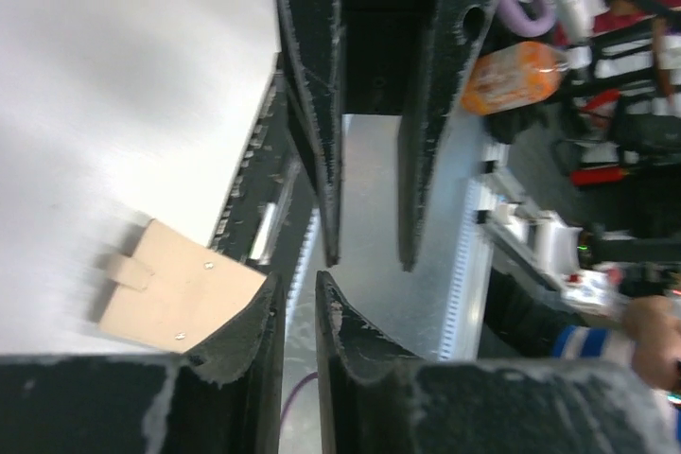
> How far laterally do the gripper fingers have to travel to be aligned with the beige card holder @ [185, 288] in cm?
Left: 11.3 cm.
